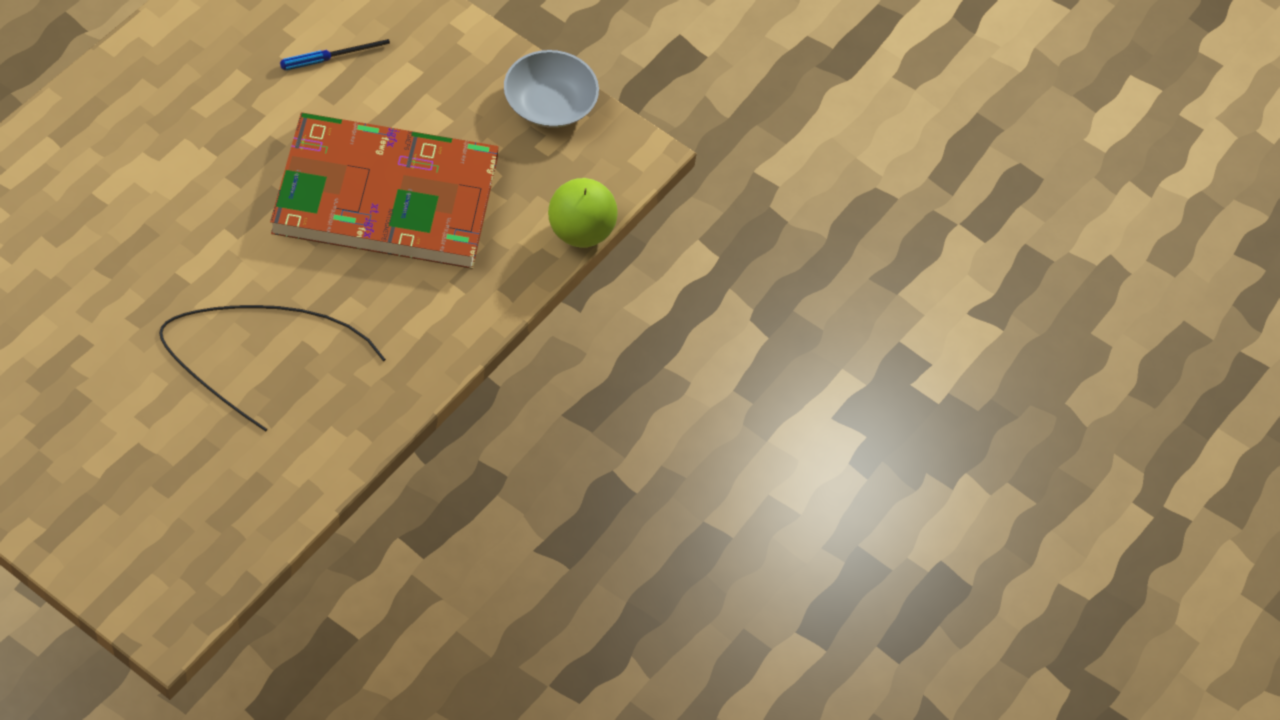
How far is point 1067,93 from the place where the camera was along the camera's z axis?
4.146 m

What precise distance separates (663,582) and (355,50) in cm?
99.2

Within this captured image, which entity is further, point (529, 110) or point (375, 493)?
point (375, 493)

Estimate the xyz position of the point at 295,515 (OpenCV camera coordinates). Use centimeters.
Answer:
(-36.7, 16.6, 266.7)

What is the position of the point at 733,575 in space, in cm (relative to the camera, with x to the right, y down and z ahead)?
(13.5, 31.1, 361.8)

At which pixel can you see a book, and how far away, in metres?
(385, 190), 2.871 metres

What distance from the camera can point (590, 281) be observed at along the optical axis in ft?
12.688

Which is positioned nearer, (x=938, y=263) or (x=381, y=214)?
(x=381, y=214)

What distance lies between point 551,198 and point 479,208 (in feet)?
0.277

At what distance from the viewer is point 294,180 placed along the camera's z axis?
2867 millimetres

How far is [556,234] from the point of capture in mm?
2857

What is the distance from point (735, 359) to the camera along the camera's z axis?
12.514ft

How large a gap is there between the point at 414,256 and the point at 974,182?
143.2cm

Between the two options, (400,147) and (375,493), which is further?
(375,493)

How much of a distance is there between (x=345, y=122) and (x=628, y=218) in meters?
0.348

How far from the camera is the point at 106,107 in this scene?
292.9 cm

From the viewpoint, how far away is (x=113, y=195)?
2865 millimetres

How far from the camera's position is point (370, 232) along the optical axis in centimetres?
283.8
